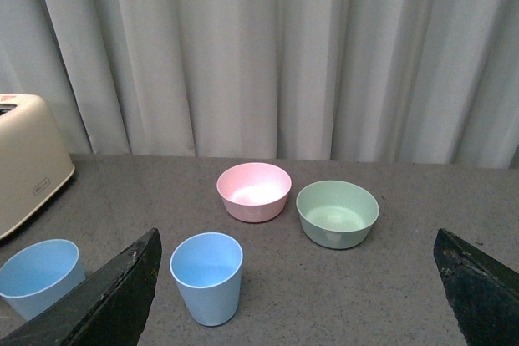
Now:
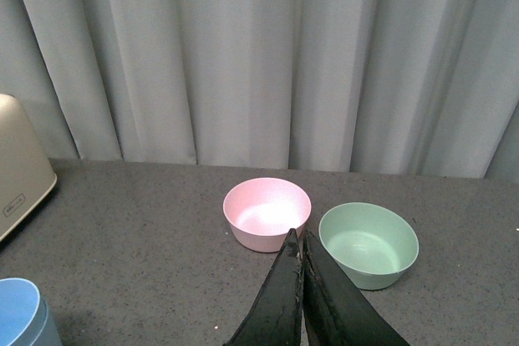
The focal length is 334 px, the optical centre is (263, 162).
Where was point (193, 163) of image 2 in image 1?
[192, 155]
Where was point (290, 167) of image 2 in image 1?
[278, 157]
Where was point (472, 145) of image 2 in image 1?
[437, 135]
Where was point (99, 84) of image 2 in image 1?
[111, 86]
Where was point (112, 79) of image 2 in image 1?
[122, 82]
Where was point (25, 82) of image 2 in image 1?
[48, 85]
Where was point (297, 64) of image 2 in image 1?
[280, 66]
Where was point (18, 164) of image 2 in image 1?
[44, 152]
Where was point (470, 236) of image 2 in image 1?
[430, 208]
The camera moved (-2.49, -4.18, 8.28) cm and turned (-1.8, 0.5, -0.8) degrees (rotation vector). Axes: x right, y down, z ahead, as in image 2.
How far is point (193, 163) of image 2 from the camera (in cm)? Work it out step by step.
Same point in image 1: (192, 155)
Lens distortion: small
With the camera's turn undone = (192, 155) rotated by (1.8, -0.5, 0.8) degrees = (189, 143)
Disparity in y = 143 - 163 = -20 px
Pixels from centre = 143 - 162 = -19 px
Depth = (focal length · move down - pixels from centre · move ahead) / disparity = (334 · (-4.18) - (-19) · 8.28) / (-20) = (-1396.12 - (-157.32)) / (-20) = -1238.8 / (-20) = 61.9 cm
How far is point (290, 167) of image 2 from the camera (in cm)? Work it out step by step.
Same point in image 1: (278, 157)
Lens distortion: small
With the camera's turn undone = (278, 157) rotated by (1.8, -0.5, 0.8) degrees = (275, 147)
Disparity in y = 147 - 167 = -20 px
Pixels from centre = 147 - 162 = -15 px
Depth = (focal length · move down - pixels from centre · move ahead) / disparity = (334 · (-4.18) - (-15) · 8.28) / (-20) = (-1396.12 - (-124.2)) / (-20) = -1271.92 / (-20) = 63.6 cm
